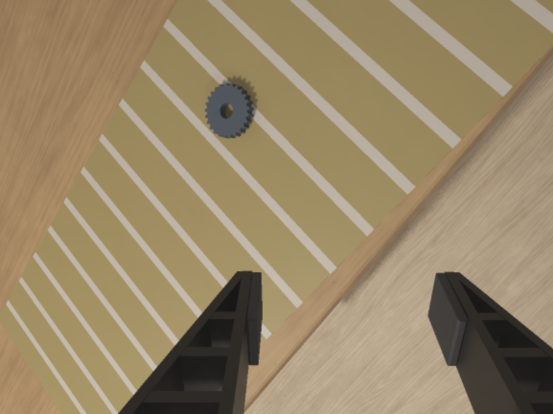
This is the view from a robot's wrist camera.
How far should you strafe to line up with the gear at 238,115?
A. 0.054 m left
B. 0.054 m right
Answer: A. 0.054 m left
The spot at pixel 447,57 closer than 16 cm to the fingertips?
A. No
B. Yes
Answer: A. No
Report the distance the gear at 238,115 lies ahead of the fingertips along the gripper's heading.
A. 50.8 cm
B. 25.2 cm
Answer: B. 25.2 cm
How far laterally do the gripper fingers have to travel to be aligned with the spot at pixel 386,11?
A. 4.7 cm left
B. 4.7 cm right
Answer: B. 4.7 cm right
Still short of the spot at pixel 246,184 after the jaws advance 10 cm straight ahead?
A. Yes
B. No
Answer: A. Yes
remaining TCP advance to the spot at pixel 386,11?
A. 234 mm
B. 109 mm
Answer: A. 234 mm
